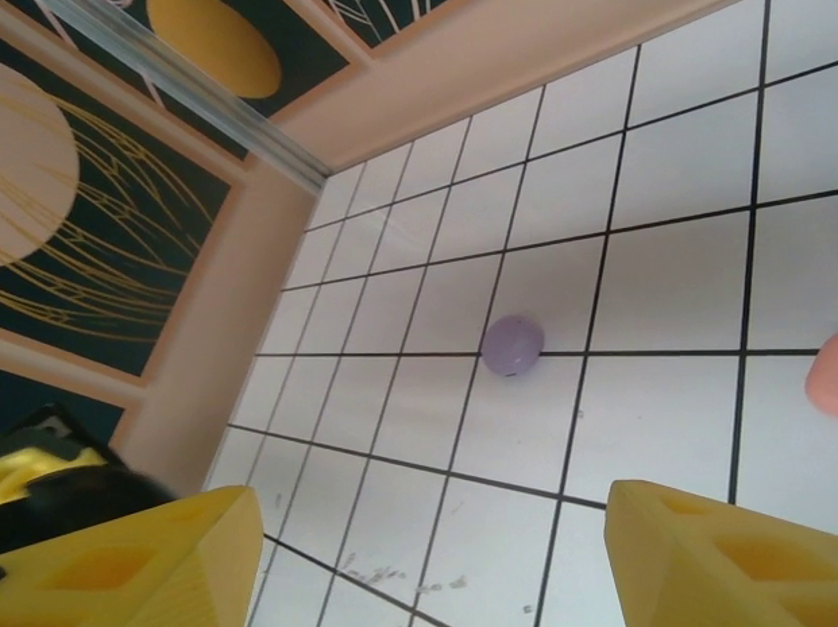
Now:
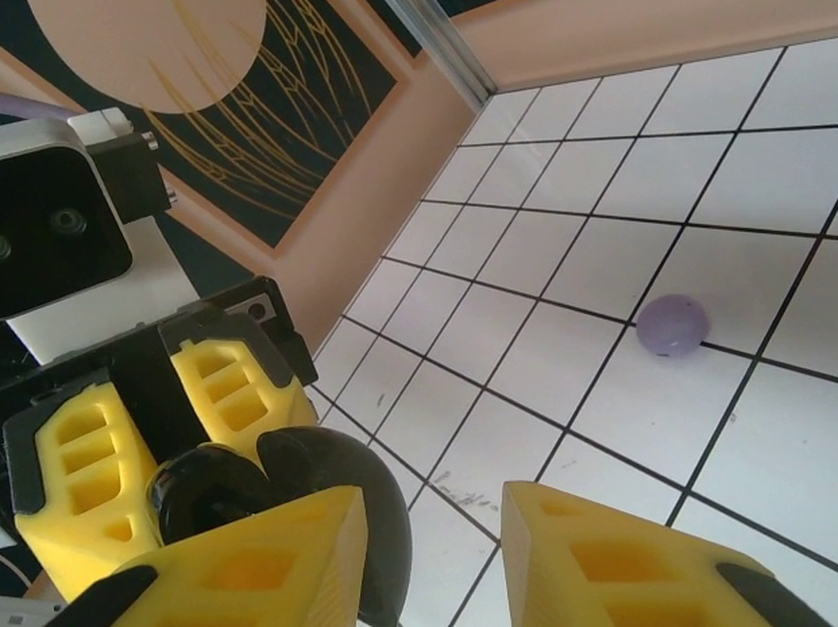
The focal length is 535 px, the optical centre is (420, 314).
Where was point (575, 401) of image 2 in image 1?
[450, 442]
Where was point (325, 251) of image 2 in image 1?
[197, 365]
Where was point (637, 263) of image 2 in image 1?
[474, 297]
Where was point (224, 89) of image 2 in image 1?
[47, 232]
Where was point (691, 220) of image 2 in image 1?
[508, 246]
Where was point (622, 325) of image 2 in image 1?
[474, 358]
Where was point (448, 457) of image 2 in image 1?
[351, 539]
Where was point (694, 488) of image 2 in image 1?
[565, 492]
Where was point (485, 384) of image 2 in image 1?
[369, 453]
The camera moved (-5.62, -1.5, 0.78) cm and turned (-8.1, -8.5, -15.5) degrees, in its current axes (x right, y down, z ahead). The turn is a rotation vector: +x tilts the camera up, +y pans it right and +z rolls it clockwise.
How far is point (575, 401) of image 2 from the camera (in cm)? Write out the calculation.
In image 1: (450, 442)
Lens distortion: small
Corrected for the turn = (450, 442) rotated by (8.1, 8.5, 15.5) degrees = (503, 380)
Parallax in x = 503 - 575 = -72 px
Pixels from centre = 503 - 420 = 83 px
Depth = (focal length · move right - pixels from centre · move ahead) / parallax = (535 · (-5.62) - 83 · 0.78) / (-72) = (-3006.7 - 64.74) / (-72) = -3071.44 / (-72) = 42.7 cm
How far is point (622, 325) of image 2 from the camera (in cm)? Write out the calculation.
In image 1: (474, 358)
Lens distortion: small
Corrected for the turn = (474, 358) rotated by (8.1, 8.5, 15.5) degrees = (551, 307)
Parallax in x = 551 - 622 = -71 px
Pixels from centre = 551 - 420 = 131 px
Depth = (focal length · move right - pixels from centre · move ahead) / parallax = (535 · (-5.62) - 131 · 0.78) / (-71) = (-3006.7 - 102.18) / (-71) = -3108.88 / (-71) = 43.8 cm
